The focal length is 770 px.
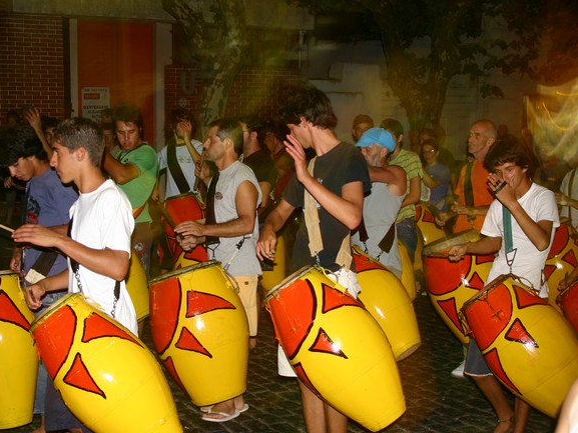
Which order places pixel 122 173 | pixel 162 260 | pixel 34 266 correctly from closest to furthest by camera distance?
1. pixel 34 266
2. pixel 122 173
3. pixel 162 260

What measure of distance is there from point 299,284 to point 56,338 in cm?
132

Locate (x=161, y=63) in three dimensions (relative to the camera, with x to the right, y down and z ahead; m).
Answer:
(-2.84, -3.42, 17.01)

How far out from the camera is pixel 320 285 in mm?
4278

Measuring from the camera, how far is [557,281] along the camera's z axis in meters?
7.00

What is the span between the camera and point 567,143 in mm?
18552

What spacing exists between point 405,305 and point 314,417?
53.5 inches

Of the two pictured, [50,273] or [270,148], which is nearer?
[50,273]

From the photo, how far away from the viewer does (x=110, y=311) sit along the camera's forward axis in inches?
158

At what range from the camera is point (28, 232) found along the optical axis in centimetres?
371

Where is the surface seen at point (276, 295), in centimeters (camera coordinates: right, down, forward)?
(-7, 44, 428)

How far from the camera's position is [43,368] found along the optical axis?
490 cm

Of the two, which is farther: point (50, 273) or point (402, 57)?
point (402, 57)

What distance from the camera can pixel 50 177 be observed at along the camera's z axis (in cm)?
493

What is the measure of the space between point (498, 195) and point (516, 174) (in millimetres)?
232

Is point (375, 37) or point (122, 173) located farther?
point (375, 37)

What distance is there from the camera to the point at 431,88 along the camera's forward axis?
16137 millimetres

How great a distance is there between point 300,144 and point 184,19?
346 inches

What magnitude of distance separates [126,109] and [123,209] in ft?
11.0

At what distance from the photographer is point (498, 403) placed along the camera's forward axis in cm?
537

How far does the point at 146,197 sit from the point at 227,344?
6.66 feet

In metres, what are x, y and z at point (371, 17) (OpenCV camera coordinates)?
(2.11, -5.12, 19.79)

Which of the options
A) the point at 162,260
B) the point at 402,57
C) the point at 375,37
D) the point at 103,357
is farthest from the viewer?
the point at 375,37
